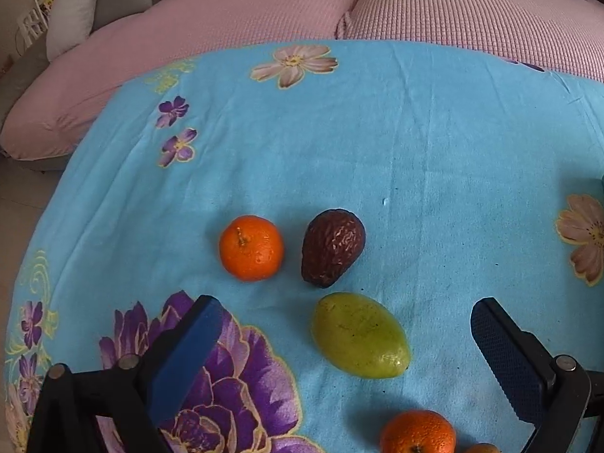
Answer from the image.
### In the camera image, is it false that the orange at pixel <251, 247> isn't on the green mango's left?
Yes

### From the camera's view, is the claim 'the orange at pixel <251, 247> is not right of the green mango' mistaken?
No

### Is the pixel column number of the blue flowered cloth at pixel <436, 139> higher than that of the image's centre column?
Yes

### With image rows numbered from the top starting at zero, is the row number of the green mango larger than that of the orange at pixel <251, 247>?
Yes

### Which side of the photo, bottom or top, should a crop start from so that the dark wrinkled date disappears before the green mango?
Top

